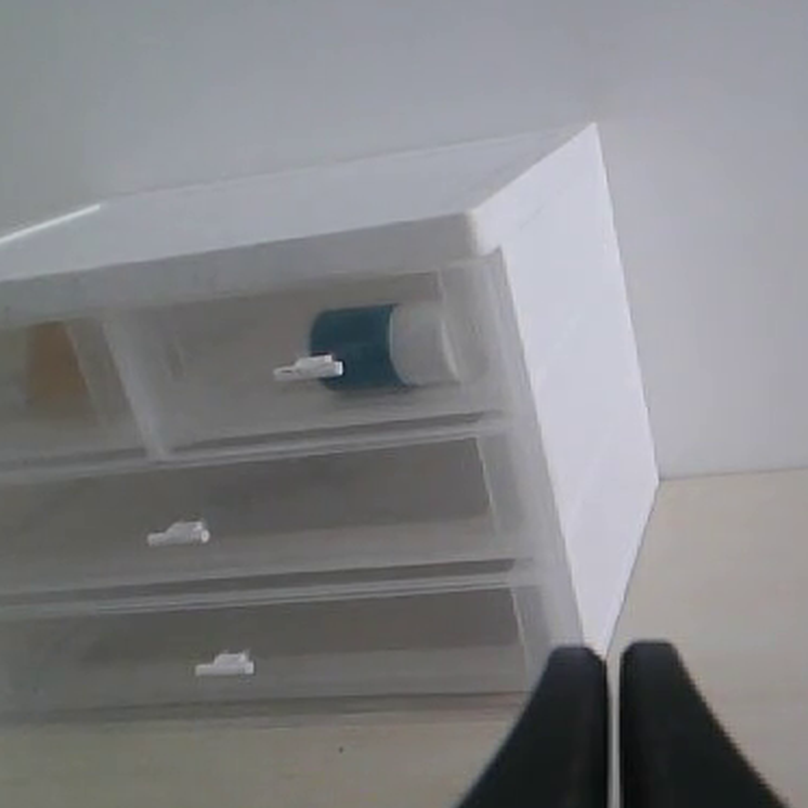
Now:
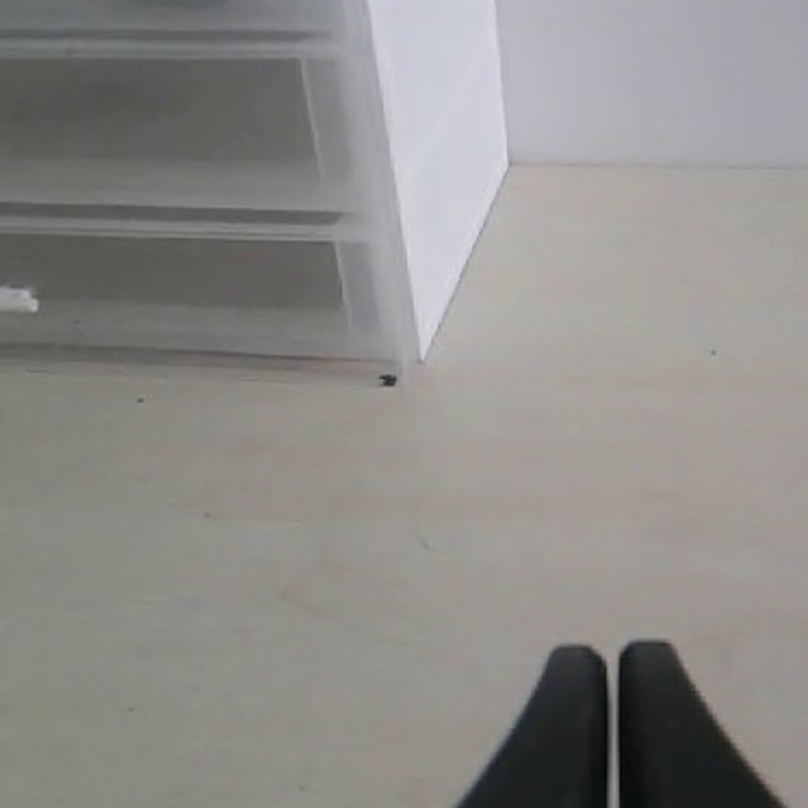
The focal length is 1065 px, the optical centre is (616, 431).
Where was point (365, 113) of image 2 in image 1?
[531, 473]
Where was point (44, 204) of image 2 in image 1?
[260, 578]
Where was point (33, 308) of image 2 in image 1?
[249, 670]
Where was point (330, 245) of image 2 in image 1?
[506, 591]
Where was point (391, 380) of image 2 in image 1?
hidden
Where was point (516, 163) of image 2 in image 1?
[666, 478]
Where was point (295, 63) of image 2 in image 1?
[472, 441]
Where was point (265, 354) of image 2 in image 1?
[450, 694]
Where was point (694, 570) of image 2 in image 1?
out of view
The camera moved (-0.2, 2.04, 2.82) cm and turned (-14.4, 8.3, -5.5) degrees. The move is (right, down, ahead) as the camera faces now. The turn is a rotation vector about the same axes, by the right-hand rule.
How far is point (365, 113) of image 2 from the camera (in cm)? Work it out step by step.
Same point in image 1: (531, 473)
Lens distortion: small
With the camera's turn undone = (531, 473) rotated by (14.4, -8.3, 5.5) degrees = (378, 183)
Shift in y = 183 - 113 = 70 px
Pixels from centre = 183 - 431 = -248 px
Depth = (focal length * move down - pixels from centre * move ahead) / shift = (1065 * 2.04 - (-248) * 2.82) / 70 = (2172.6 - (-699.36)) / 70 = 2871.96 / 70 = 41.0 cm
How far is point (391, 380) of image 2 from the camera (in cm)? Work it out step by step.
Same point in image 1: hidden, so can't triangulate
Estimated depth: about 48.0 cm
